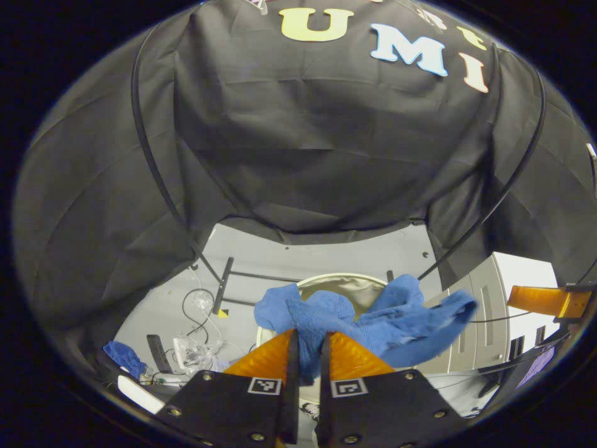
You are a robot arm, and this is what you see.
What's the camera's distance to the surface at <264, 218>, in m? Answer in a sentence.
The range from the camera to the surface at <264, 218> is 1.05 m.
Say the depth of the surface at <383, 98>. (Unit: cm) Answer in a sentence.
The surface at <383, 98> is at a depth of 59 cm.
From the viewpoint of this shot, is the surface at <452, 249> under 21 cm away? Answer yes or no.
No.
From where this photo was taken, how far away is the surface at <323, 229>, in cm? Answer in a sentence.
The surface at <323, 229> sits 106 cm from the camera.
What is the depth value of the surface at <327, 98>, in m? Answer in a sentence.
The z-distance from the camera to the surface at <327, 98> is 0.62 m.
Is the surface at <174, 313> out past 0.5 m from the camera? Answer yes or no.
Yes.
